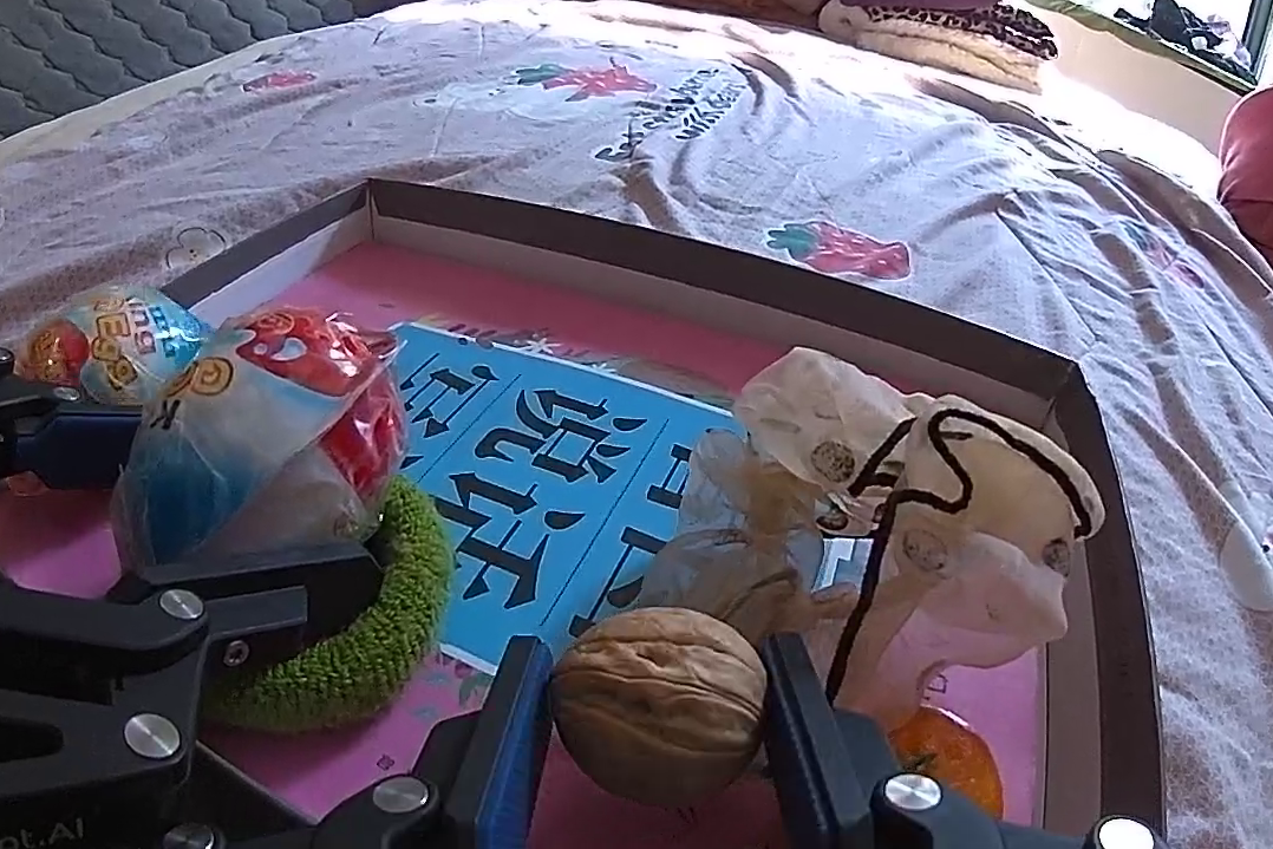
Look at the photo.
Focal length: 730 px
[request] What's the grasp width for the walnut at pixel (x=655, y=696)?
[reply] about 32 mm
[request] Give me the range from the camera to the plastic bag at pixel (x=275, y=439).
[reply] about 110 mm
[request] Now find how far the orange at pixel (x=938, y=744) is from the plastic bag at pixel (x=275, y=439).
[reply] about 122 mm
